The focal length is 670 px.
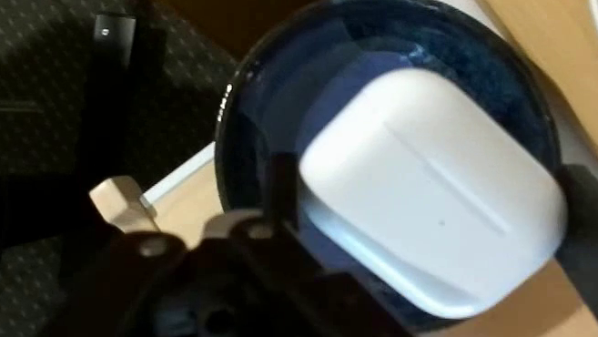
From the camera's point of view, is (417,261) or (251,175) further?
(251,175)

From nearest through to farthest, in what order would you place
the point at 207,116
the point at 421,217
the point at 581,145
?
the point at 421,217
the point at 581,145
the point at 207,116

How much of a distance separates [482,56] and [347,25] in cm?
8.4

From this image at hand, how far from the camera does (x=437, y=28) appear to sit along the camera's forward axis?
0.40m

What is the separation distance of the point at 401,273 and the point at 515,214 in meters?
0.03

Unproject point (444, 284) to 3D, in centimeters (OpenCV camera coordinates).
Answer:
(3.3, 2.6, 15.3)

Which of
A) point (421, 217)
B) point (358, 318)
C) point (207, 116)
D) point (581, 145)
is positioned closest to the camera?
point (358, 318)

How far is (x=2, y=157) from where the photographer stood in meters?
1.21

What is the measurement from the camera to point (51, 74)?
120.2 centimetres

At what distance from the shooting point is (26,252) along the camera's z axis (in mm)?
1199

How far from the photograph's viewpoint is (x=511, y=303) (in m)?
0.43

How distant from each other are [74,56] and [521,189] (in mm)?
1160

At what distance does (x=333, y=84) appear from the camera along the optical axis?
1.384 feet

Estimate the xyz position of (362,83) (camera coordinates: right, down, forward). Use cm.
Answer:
(4.0, -5.4, 41.7)

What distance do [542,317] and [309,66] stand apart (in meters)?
0.22

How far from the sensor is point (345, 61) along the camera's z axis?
16.56 inches

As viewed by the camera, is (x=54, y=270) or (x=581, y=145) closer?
(x=581, y=145)

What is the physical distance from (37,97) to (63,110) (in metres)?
0.05

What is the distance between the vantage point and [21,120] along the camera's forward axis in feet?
3.95

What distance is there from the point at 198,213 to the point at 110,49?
77.9cm

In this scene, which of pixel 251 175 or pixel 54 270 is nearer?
pixel 251 175

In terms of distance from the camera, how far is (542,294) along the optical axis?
0.43 meters

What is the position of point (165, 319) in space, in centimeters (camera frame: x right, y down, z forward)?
(-2.2, 2.5, 11.3)
